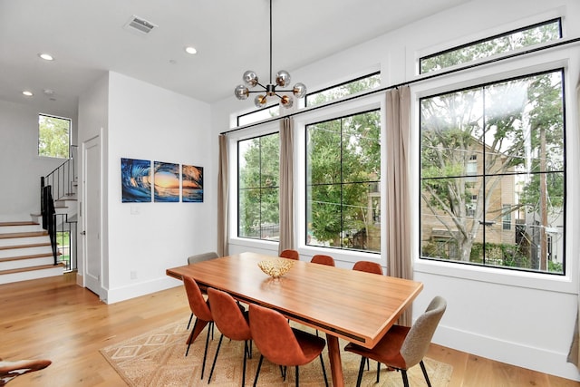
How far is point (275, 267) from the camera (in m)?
2.377
